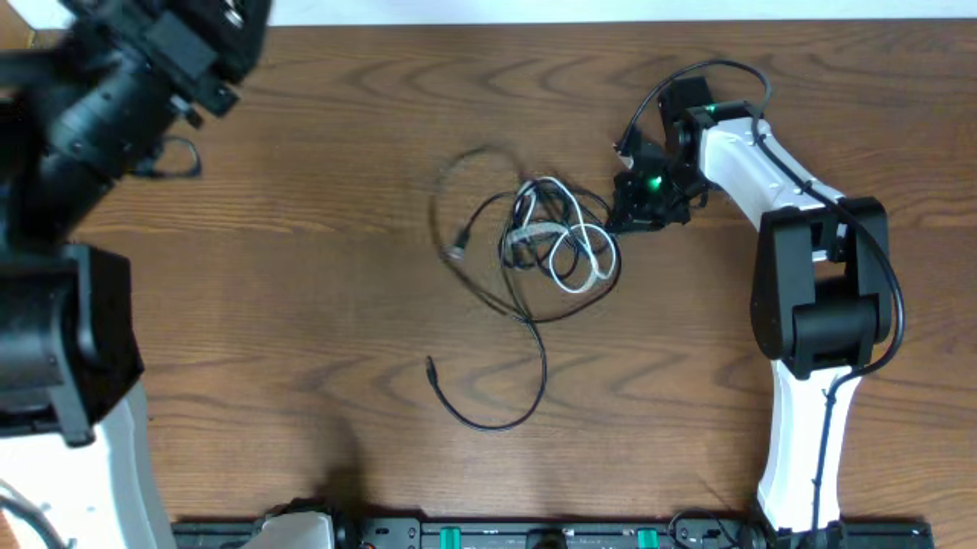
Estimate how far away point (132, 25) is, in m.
0.288
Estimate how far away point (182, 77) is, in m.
0.305
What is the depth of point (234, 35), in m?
0.340
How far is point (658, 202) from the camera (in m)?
0.851
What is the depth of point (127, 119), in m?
0.319
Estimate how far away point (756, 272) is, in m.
0.587
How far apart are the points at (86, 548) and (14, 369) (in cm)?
9.5
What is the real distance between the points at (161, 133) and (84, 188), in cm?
4.4
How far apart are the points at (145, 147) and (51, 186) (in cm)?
4.5
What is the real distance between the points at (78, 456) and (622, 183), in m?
0.687
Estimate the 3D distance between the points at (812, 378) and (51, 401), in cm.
53.8
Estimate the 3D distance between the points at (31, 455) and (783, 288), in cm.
50.0
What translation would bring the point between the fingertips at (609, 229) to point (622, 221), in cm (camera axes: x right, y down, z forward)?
-0.1, -0.3, -9.6
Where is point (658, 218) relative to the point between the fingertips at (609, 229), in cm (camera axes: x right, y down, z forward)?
4.5, -0.7, -9.3
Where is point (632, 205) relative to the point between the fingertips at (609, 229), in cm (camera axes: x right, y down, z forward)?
1.0, -2.3, -10.5
